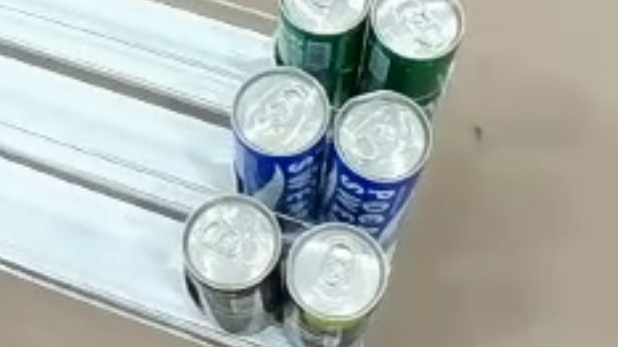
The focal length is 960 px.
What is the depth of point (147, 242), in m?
0.612
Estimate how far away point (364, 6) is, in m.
0.521
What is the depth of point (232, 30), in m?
0.669
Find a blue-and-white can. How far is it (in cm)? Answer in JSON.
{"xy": [282, 115], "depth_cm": 49.6}
